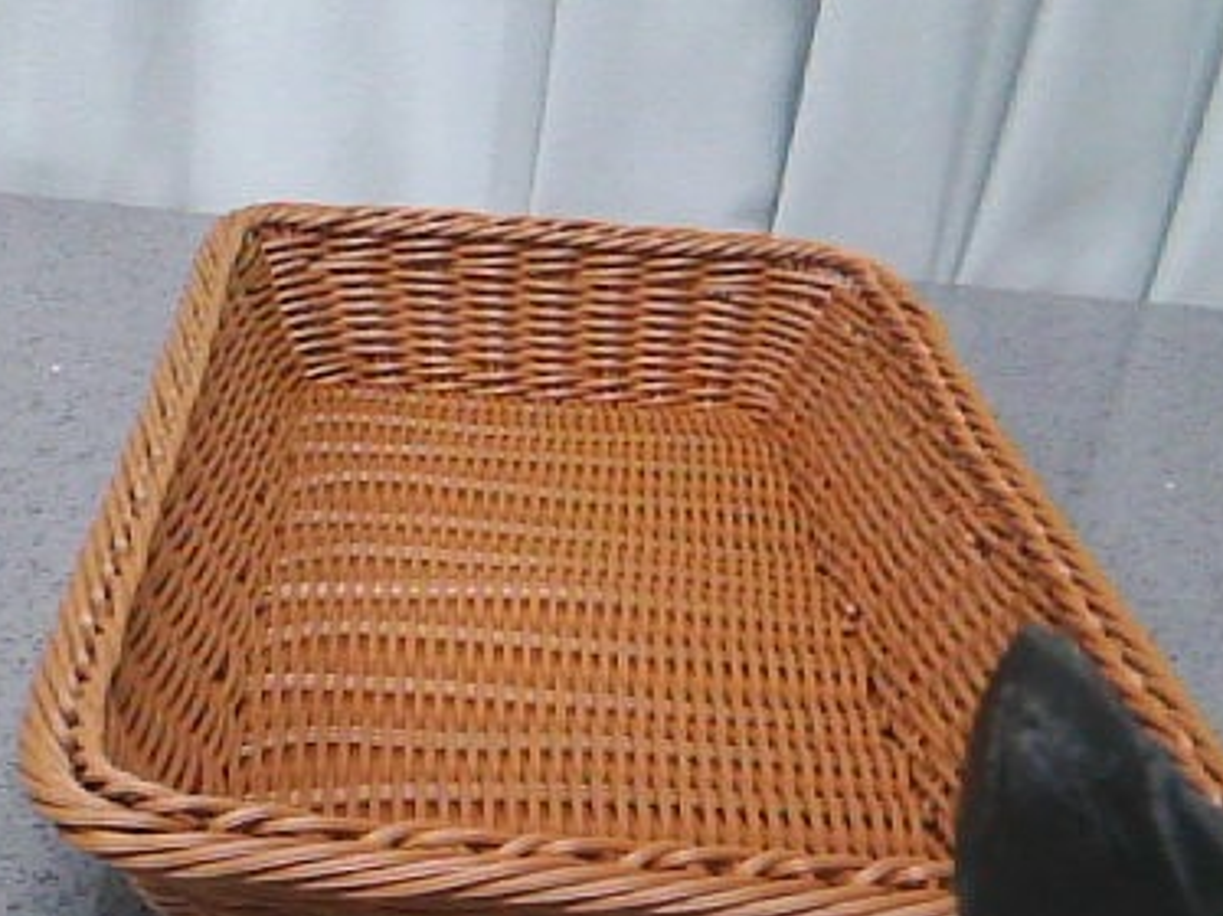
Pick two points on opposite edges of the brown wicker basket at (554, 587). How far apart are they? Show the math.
Real size: about 24.3 cm
Edge pixels: (67, 597), (1136, 627)
Apparent size = sqrt((1136 - 67)^2 + (627 - 597)^2) = 1069 px
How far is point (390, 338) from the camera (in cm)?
57.5
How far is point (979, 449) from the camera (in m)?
0.46
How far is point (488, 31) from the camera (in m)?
0.71
